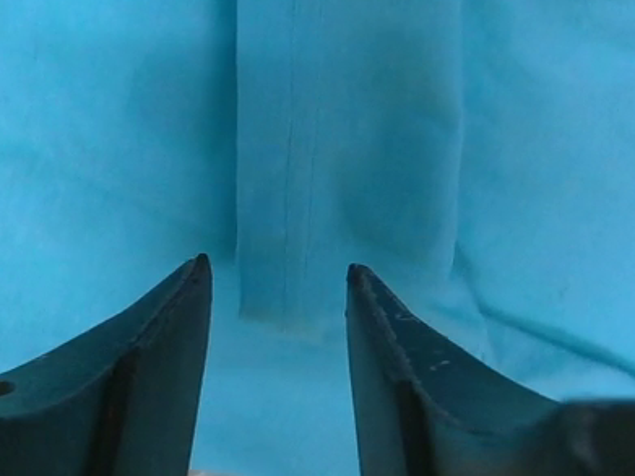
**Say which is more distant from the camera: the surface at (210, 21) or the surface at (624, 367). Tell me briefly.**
The surface at (624, 367) lies farther out.

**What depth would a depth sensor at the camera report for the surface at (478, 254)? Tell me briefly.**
Estimated at 196 mm.

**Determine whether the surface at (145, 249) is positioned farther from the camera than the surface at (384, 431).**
Yes

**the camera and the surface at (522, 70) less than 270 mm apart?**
Yes

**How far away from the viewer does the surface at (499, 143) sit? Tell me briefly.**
That's 179 mm.

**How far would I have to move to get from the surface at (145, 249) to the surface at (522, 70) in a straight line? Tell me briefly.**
Close to 112 mm.

